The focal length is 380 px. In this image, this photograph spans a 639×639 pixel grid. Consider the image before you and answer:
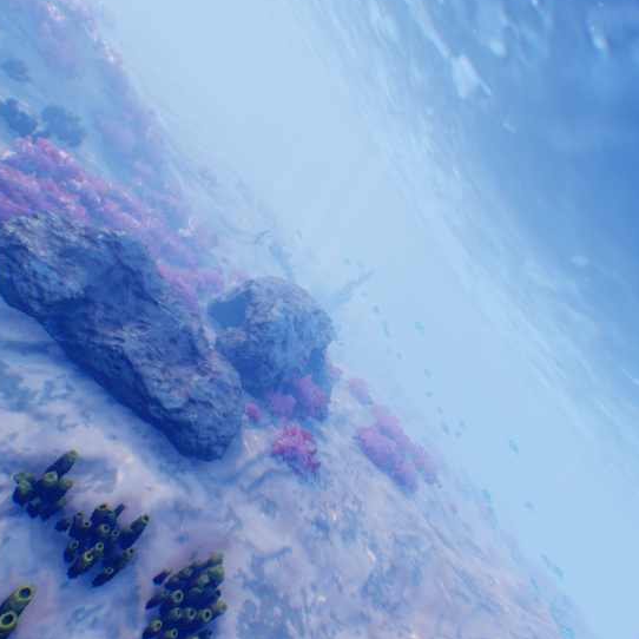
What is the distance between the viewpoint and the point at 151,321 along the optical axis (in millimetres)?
6836

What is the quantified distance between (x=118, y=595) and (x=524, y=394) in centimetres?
7128

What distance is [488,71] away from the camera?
51.9 ft

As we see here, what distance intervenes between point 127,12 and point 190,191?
25462 millimetres

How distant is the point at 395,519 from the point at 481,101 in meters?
17.8

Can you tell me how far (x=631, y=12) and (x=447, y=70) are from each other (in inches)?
427

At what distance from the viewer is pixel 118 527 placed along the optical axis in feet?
15.8

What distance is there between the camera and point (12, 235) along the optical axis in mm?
5540

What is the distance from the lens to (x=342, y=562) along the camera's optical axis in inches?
292

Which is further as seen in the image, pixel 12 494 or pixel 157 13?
pixel 157 13

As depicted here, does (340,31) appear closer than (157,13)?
Yes

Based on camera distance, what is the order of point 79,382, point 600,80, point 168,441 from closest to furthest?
point 79,382 → point 168,441 → point 600,80

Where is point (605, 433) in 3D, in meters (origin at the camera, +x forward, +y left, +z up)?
(33.09, -24.97, -10.08)

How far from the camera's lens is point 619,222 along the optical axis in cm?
1407

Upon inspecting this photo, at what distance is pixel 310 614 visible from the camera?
604 centimetres

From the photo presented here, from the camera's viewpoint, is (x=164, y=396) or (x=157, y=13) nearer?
(x=164, y=396)

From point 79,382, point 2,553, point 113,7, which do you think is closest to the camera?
point 2,553

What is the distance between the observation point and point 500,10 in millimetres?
13078

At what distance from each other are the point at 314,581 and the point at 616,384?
83.8 ft

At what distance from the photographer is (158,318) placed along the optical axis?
22.7 feet

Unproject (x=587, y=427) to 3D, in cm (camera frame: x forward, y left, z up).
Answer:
(3765, -2666, -1089)

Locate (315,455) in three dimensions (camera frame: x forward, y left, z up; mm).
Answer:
(9034, 115, -3355)

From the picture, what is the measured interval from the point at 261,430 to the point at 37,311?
15.9 feet
